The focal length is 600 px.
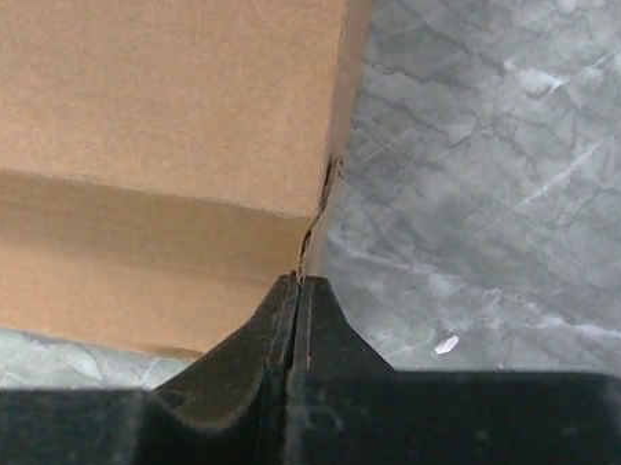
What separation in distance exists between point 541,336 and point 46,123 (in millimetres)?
149

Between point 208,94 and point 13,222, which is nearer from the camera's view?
point 208,94

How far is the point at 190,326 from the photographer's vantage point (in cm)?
19.6

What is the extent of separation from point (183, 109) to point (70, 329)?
0.113 m

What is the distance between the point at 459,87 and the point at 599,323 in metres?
0.084

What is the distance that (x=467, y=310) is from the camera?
0.604 feet

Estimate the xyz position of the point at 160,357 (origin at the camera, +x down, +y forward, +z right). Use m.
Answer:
(0.041, 0.201, -0.050)

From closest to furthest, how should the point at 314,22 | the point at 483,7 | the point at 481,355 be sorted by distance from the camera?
the point at 314,22
the point at 483,7
the point at 481,355

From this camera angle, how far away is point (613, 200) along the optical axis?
172 mm

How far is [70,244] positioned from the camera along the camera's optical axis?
19.3 cm

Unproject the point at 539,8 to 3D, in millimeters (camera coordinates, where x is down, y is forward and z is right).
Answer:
(-63, 164, 65)

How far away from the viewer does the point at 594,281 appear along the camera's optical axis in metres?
0.177

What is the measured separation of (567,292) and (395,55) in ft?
0.288

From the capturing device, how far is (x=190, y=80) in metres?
0.119

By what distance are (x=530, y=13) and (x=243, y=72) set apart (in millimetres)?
94

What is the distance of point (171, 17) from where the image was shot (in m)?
0.117

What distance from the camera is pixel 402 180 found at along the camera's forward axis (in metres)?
0.179

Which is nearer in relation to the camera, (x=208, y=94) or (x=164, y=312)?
(x=208, y=94)

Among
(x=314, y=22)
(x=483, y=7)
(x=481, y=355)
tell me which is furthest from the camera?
(x=481, y=355)

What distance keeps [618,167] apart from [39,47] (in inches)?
6.05

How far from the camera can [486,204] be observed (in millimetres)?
177

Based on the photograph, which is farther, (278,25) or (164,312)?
(164,312)

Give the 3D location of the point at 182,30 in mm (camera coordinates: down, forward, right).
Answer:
(-40, 117, -25)
